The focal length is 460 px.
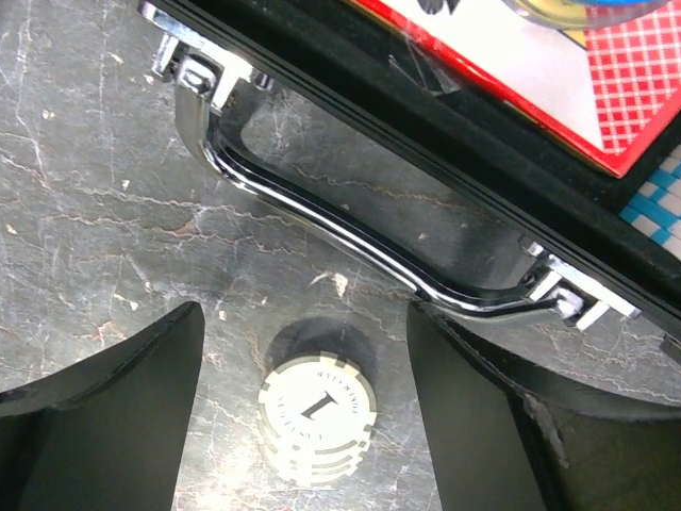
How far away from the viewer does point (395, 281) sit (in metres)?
0.150

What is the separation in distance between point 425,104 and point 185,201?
83 mm

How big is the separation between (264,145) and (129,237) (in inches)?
2.18

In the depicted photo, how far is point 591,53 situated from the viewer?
0.332ft

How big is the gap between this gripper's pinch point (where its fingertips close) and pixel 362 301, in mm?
19

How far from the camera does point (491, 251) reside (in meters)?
0.147

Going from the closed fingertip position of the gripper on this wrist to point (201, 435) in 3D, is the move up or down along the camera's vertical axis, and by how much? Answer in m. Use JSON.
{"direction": "down", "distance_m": 0.052}

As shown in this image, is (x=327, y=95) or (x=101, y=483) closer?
(x=101, y=483)

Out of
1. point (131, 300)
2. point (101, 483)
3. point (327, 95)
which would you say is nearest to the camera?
point (101, 483)

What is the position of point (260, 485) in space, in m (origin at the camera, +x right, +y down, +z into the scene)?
(-0.033, 0.093, 0.183)

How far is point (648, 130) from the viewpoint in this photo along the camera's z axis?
107 mm

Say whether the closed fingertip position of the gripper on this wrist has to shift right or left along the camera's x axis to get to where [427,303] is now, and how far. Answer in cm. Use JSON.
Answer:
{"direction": "right", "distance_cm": 3.7}

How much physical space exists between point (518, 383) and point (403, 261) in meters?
0.066

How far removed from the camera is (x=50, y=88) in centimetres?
13.1

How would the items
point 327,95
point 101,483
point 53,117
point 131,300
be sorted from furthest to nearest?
point 131,300, point 53,117, point 327,95, point 101,483

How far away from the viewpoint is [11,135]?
0.136m

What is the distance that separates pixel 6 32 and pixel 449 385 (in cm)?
15.5

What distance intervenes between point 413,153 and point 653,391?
13.0 centimetres

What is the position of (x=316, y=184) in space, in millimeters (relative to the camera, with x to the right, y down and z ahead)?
(-8, -22, 140)

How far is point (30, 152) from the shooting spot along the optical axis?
0.452 feet

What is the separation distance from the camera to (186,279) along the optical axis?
0.499ft

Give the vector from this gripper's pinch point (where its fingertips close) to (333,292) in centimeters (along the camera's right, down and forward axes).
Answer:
(0.9, -0.5, 0.4)

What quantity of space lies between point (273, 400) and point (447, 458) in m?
0.065

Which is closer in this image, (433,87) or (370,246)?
(433,87)

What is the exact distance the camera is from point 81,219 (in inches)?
5.71

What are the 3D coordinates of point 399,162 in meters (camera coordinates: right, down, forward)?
(0.017, -0.028, 0.138)
